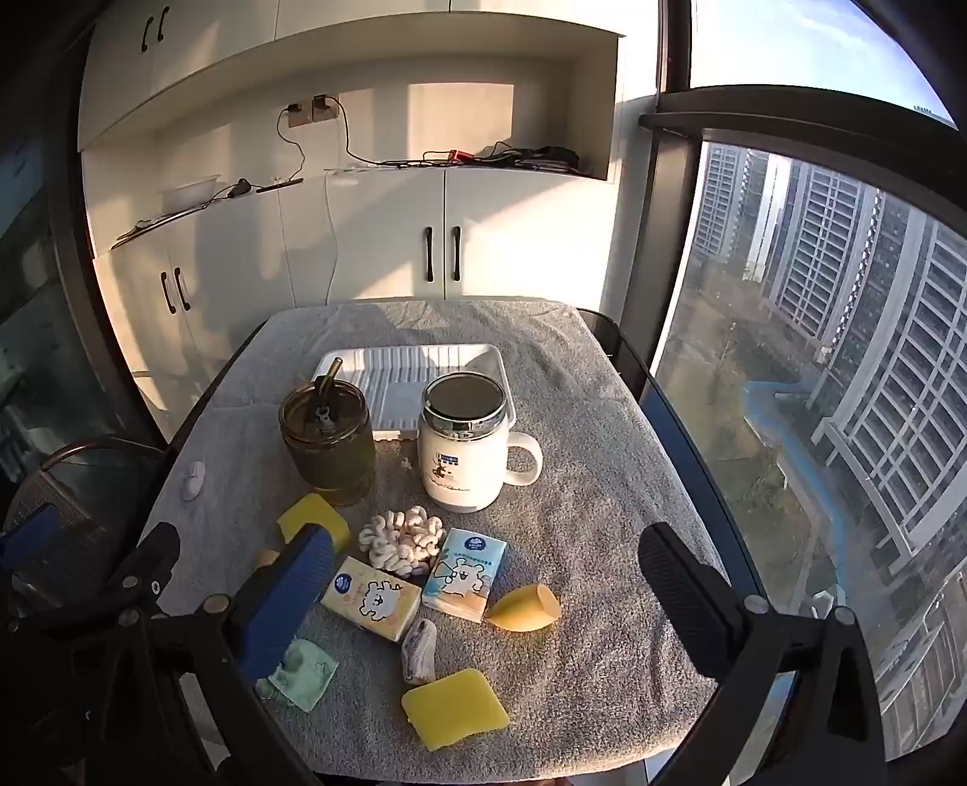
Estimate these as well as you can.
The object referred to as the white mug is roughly 13.1 cm long.
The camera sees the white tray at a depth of 56.5 cm.
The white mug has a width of 9.0 cm.
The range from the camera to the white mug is 31.4 cm.
